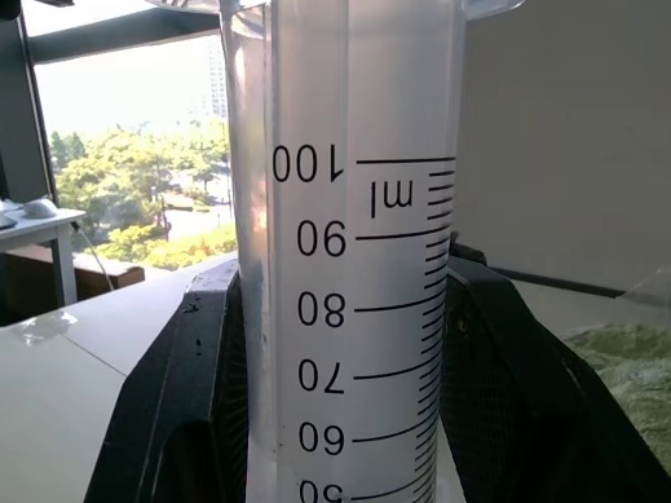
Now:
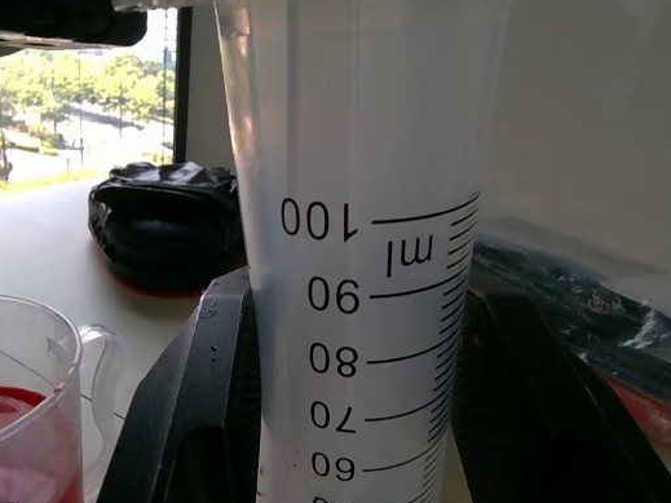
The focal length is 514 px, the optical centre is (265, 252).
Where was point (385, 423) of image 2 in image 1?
moved
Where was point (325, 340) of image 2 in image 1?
moved
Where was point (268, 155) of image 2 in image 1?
moved
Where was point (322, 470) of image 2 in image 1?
moved
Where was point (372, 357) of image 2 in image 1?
moved
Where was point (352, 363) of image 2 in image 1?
moved
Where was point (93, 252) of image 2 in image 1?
hidden
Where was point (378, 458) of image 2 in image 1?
moved
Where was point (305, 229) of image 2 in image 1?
moved
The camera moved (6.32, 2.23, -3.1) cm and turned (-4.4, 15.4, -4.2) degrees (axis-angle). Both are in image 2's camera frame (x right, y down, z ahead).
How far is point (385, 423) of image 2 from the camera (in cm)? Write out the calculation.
Same point in image 1: it moved, so can't triangulate
Estimated depth ~ 7.5 cm
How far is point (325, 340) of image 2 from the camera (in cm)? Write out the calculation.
Same point in image 1: it moved, so can't triangulate
Estimated depth ~ 7.1 cm
